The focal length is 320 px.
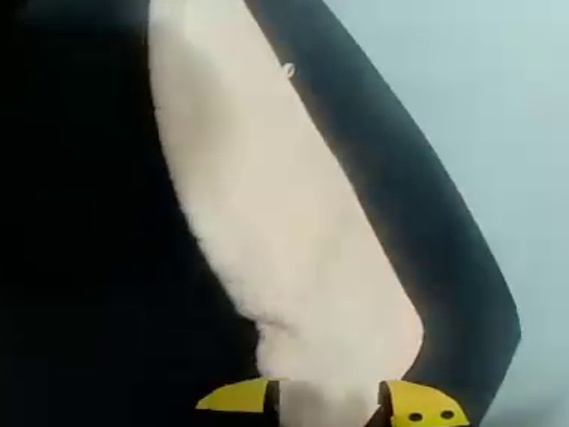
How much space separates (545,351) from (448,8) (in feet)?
2.401

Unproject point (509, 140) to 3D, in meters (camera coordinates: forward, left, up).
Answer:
(0.456, -0.399, 0.143)

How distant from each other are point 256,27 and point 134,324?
1.347 ft

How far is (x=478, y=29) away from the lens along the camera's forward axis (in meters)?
0.467

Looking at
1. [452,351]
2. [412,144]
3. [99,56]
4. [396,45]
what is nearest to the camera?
[99,56]

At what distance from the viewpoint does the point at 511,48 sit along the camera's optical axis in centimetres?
42.3

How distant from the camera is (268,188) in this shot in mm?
244

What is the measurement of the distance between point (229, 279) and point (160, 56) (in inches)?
8.63

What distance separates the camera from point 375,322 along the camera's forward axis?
0.761 feet

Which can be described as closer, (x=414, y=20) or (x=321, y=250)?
(x=321, y=250)

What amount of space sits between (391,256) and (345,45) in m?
0.523

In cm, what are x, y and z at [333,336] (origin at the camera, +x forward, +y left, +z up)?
(20.4, -3.2, -8.4)

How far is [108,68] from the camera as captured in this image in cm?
21.7

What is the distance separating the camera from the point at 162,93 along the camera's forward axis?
237 mm

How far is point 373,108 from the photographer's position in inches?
19.24

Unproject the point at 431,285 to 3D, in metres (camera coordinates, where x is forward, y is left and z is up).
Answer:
(0.313, -0.160, -0.078)

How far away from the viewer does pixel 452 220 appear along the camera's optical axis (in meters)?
0.439

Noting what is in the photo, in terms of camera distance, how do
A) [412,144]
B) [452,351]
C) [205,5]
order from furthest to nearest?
[412,144], [205,5], [452,351]

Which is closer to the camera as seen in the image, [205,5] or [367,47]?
[205,5]

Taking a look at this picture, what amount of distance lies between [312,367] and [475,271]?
0.346 meters

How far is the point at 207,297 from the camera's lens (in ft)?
0.579

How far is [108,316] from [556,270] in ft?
2.025

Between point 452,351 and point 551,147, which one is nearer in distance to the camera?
point 452,351
